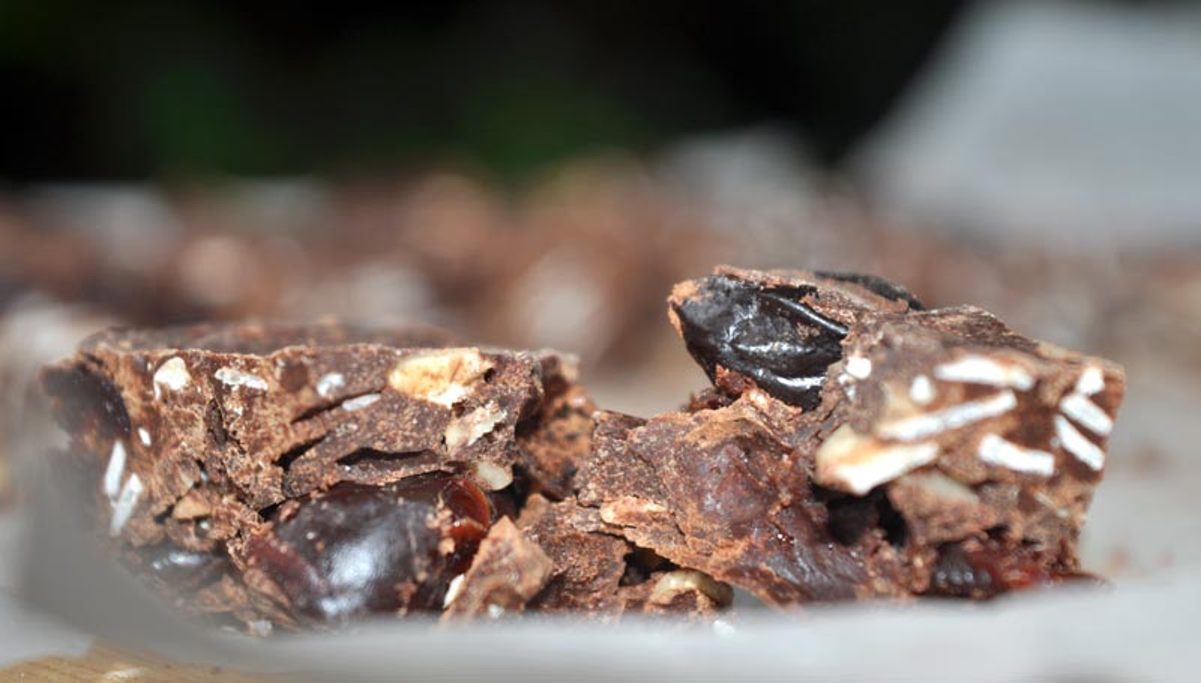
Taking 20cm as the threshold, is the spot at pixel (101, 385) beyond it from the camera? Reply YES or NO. NO.
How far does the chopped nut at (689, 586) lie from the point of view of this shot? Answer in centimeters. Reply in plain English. Maybe 11.3cm.
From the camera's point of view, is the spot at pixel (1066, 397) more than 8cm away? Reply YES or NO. YES.
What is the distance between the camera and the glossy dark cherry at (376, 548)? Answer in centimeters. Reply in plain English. Looks like 10.7cm.
